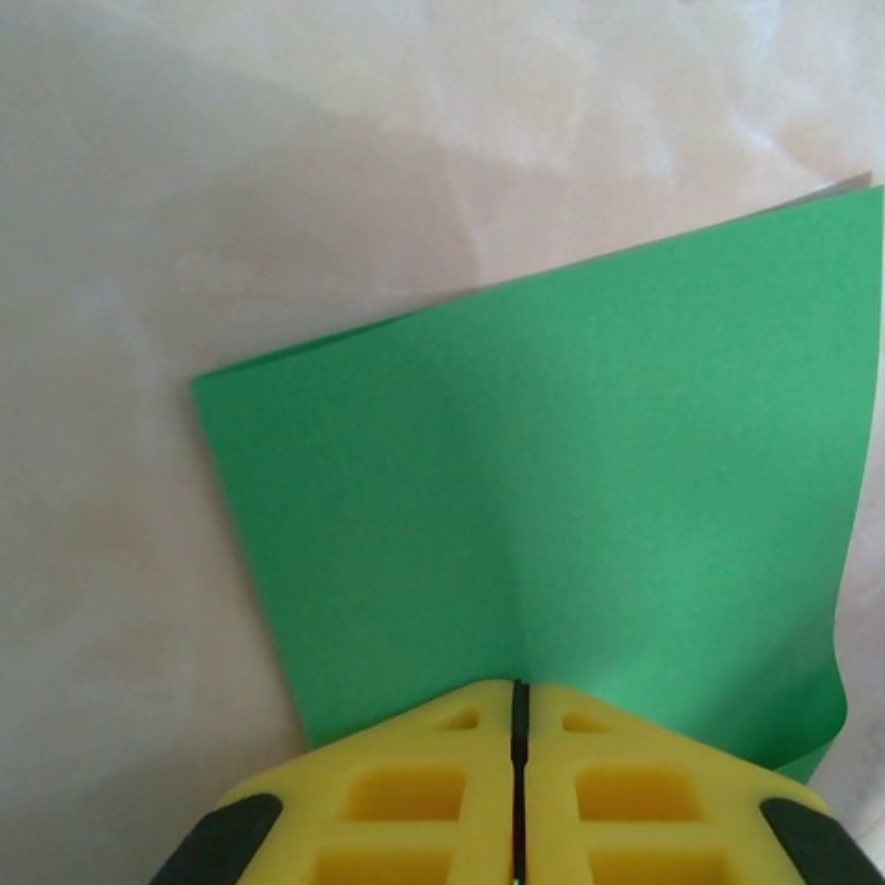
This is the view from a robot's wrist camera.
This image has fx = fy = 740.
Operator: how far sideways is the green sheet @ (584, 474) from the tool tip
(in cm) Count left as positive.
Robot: -0.7
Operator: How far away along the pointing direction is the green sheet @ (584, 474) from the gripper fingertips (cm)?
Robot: 0.9
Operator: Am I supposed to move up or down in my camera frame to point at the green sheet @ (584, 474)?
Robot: up
